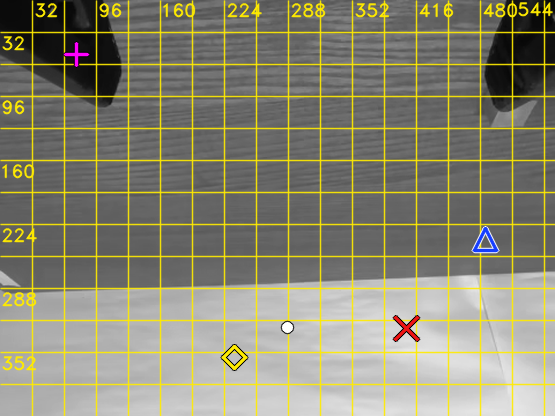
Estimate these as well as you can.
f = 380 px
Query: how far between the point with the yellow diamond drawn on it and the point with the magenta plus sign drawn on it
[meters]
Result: 0.56 metres.
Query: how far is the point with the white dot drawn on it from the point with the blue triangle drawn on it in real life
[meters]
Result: 0.32 metres.
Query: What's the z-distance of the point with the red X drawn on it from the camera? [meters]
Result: 0.57 metres.
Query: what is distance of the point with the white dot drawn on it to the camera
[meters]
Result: 0.60 metres.
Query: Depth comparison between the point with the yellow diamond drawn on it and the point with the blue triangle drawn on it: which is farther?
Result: The point with the yellow diamond drawn on it.
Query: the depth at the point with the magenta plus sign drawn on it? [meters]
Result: 0.08 metres.
